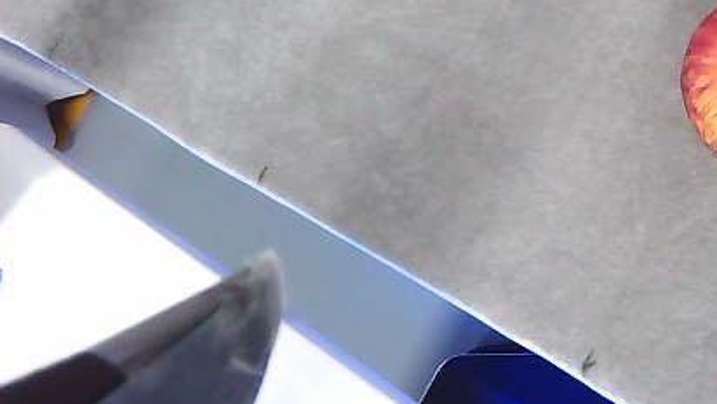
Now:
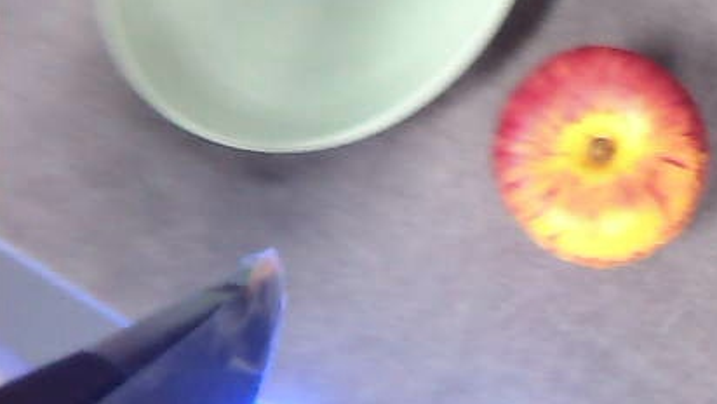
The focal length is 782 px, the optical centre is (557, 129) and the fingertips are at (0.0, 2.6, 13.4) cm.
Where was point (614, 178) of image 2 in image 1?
out of view
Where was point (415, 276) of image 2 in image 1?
[600, 203]
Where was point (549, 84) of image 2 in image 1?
out of view
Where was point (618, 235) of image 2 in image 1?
out of view
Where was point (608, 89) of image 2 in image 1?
out of view
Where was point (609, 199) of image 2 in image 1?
out of view
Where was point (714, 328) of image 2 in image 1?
out of view
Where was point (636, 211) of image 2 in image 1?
out of view
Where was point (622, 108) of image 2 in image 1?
out of view
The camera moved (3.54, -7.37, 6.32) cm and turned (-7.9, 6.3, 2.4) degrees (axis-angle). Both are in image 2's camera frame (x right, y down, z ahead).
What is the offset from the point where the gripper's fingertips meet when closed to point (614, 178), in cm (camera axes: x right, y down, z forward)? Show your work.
Match in image 1: out of view, so can't triangulate
Depth by eye ≈ 23.1 cm
Right of the camera = (x - centre x) × depth / focal length = (614 - 557) × 23.1 / 782 = 1.7 cm
Down from the camera = (y - centre y) × depth / focal length = (178 - 129) × 23.1 / 782 = 1.4 cm
Offset = (right, down, depth) - fingertips = (1.7, 1.4, 23.1) - (0.0, 2.6, 13.4) = (1.7, -1.2, 9.7) cm
Would closing now pinch that exact spot? no
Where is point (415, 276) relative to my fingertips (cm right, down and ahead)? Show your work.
Match in image 1: (600, 203)
Lens distortion: small
With the camera's turn undone = (600, 203) rotated by (7.9, -6.3, -2.4) degrees = (515, 95)
Shift in y = 95 - 276 = -181 px
Pixels from centre = 95 - 129 = -34 px
Depth = (focal length × move down - pixels from centre × move ahead) / shift = (782 × (-7.37) - (-34) × 6.32) / (-181) = (-5763.34 - (-214.88)) / (-181) = -5548.46 / (-181) = 30.7 cm
Right of the camera = (x - centre x) × depth / focal length = (415 - 557) × 30.7 / 782 = -5.6 cm
Down from the camera = (y - centre y) × depth / focal length = (276 - 129) × 30.7 / 782 = 5.8 cm
Offset = (right, down, depth) - fingertips = (-5.6, 5.8, 30.7) - (0.0, 2.6, 13.4) = (-5.6, 3.2, 17.3) cm
Would closing now pinch that exact spot? no
